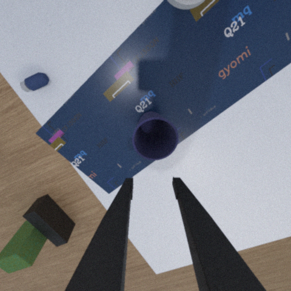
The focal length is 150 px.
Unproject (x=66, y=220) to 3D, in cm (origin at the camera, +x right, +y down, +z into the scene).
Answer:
(-84.3, 80.8, 160.7)

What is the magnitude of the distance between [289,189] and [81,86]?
55.9cm

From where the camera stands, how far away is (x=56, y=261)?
1983mm

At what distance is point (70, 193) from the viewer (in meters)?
1.53

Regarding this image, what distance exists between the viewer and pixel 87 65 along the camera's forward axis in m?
0.27

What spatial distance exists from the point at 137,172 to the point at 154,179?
46 mm

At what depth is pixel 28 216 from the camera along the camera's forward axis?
1.33 m

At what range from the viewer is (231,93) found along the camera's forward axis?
0.30 meters

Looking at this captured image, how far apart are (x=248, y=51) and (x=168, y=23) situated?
14.7 cm

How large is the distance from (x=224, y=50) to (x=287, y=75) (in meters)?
0.13

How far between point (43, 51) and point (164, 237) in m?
0.54

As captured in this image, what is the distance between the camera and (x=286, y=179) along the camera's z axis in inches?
15.39

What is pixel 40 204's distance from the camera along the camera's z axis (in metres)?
1.40

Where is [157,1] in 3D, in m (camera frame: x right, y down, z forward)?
(0.019, -0.224, 0.237)

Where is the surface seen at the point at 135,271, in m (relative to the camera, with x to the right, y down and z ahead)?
(-0.146, 1.783, 2.140)

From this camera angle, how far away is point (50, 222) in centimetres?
141.9

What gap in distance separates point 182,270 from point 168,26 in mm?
2789

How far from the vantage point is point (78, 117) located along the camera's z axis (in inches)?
11.99
